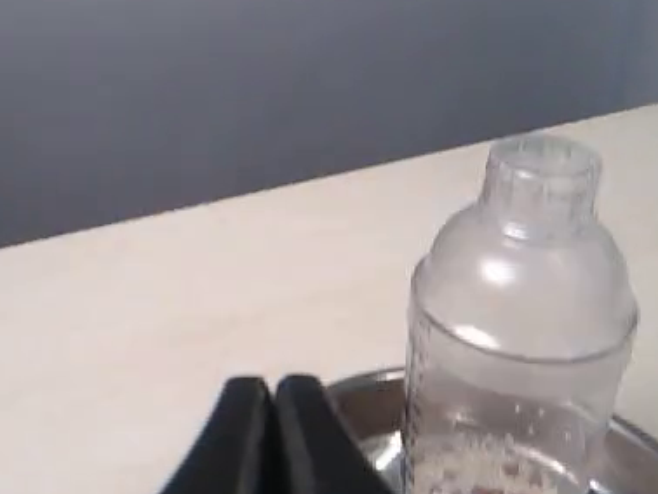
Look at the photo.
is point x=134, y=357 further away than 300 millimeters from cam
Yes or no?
yes
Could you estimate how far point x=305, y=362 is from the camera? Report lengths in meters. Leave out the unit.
0.545
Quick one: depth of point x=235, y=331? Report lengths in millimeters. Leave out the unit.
572
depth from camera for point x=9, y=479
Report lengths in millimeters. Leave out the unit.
455
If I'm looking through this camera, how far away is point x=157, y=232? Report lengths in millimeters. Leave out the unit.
679
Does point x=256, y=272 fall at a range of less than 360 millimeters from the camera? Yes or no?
no
